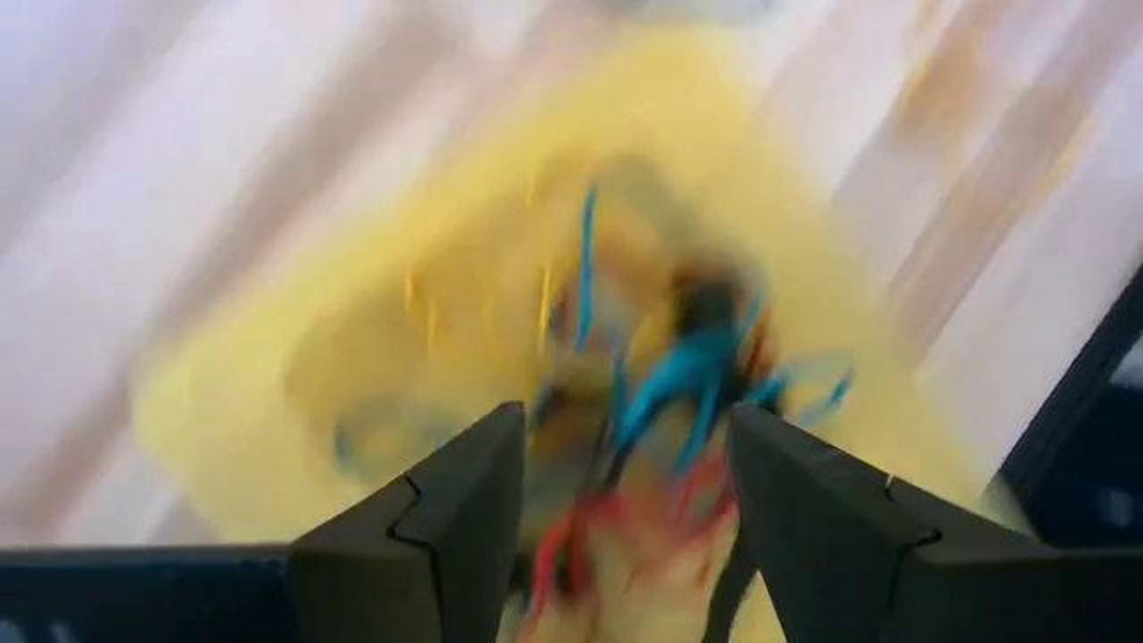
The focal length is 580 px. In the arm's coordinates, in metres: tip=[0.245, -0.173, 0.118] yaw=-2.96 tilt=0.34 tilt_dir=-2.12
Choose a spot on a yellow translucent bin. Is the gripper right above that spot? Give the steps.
Yellow translucent bin: at (390, 340)
Spot straight below the gripper: (534, 350)
Gap right in the image: about -0.054 m
Gap up in the image: about 0.006 m
Image right, in the arm's axes = (cos(yaw), sin(yaw)) = (cos(-2.96), sin(-2.96)) = (-0.984, -0.181)
Image up, in the arm's axes = (-sin(yaw), cos(yaw)) = (0.181, -0.984)
Move = gap right * image right + gap up * image up = -0.054 * (-0.984, -0.181) + 0.006 * (0.181, -0.984) = (0.054, 0.004) m
New position = tip + move = (0.245, -0.173) + (0.054, 0.004) = (0.299, -0.169) m
Distance to move = sqrt(0.054^2 + 0.004^2) = 0.054 m
Lined up (within 0.02 m)? 0.054 >= 0.02, so no
